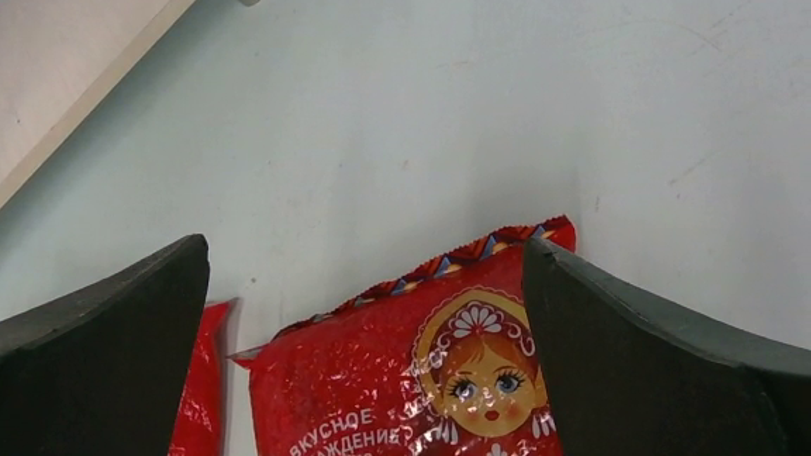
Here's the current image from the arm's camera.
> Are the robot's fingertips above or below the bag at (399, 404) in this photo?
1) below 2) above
2
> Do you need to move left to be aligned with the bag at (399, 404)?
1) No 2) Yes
1
